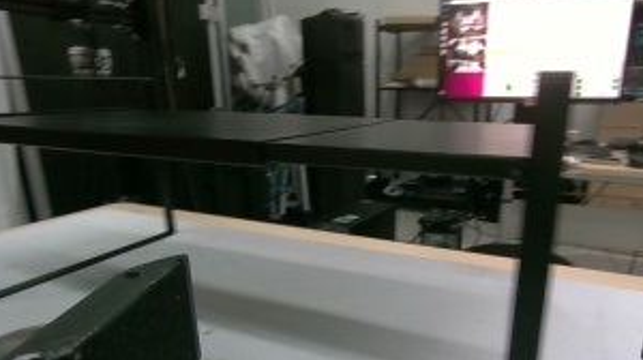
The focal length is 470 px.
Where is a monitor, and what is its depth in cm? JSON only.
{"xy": [517, 33], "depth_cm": 152.6}
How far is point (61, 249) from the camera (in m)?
0.513
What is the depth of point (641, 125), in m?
2.153
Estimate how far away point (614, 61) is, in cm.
142.8
